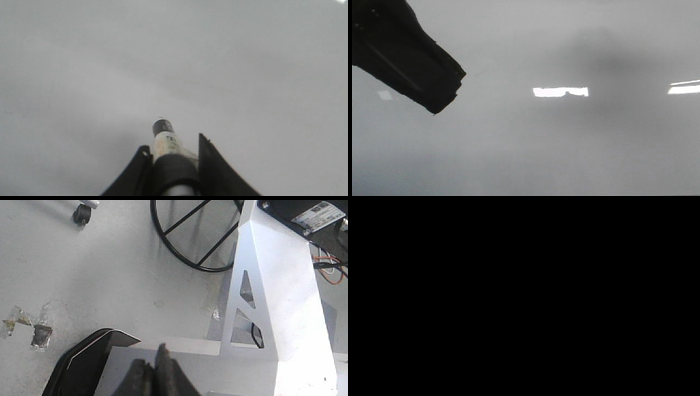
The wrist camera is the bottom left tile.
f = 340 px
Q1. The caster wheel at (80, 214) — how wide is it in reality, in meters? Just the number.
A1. 0.051

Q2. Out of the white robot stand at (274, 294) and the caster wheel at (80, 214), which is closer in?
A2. white robot stand

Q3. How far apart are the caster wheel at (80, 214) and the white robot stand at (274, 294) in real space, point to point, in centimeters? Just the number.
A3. 74.1

